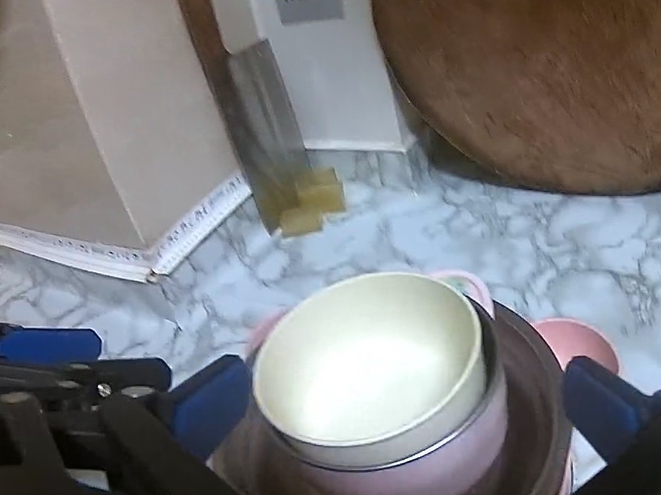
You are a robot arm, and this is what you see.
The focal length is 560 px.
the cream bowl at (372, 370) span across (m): 0.110
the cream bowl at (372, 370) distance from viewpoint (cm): 28.8
